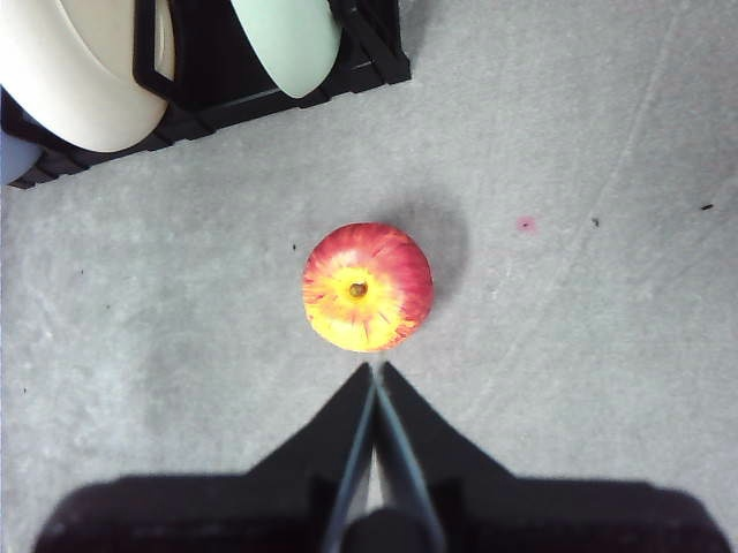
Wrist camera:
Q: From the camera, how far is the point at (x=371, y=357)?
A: 34 centimeters.
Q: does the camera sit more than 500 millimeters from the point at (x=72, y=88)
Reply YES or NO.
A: NO.
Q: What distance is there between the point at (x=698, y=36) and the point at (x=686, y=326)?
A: 16 centimeters.
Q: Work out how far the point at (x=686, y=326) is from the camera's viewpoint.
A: 27 centimeters.
